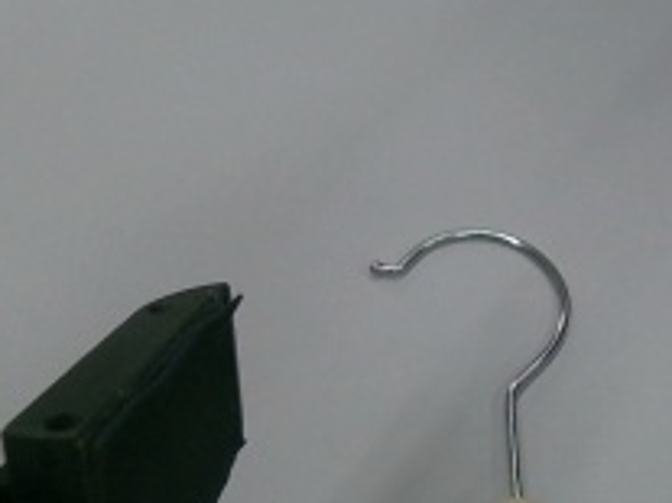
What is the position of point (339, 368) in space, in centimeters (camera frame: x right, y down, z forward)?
(0.1, 3.0, 18.0)

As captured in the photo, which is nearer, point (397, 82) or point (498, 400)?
point (498, 400)

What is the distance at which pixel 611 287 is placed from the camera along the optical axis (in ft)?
0.609

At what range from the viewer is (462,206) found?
0.681 feet

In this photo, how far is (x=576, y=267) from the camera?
0.626 ft

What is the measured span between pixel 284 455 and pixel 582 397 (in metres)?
0.074

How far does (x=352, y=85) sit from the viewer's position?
24.3cm

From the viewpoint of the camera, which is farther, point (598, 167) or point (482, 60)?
point (482, 60)

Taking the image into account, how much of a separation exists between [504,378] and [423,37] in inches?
5.42

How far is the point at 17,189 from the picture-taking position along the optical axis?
0.227 m

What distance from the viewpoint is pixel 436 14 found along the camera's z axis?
0.863 feet

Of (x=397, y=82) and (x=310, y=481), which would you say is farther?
(x=397, y=82)

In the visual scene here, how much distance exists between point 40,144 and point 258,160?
0.069 meters

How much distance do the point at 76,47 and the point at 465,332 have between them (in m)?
0.177

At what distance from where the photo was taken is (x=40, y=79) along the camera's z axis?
25.7cm

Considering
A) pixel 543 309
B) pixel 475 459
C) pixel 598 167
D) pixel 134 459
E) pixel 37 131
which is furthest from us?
pixel 37 131

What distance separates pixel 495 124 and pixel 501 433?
106 mm

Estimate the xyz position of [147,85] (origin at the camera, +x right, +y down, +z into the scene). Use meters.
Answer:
(-0.062, -0.055, 0.251)

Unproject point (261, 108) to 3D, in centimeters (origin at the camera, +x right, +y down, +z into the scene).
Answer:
(-2.3, -4.7, 24.0)

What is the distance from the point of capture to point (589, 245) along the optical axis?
195 millimetres

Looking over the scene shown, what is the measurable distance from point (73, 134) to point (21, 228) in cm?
3.9

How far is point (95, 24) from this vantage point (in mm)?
273

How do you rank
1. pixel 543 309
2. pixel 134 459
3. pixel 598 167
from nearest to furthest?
1. pixel 134 459
2. pixel 543 309
3. pixel 598 167
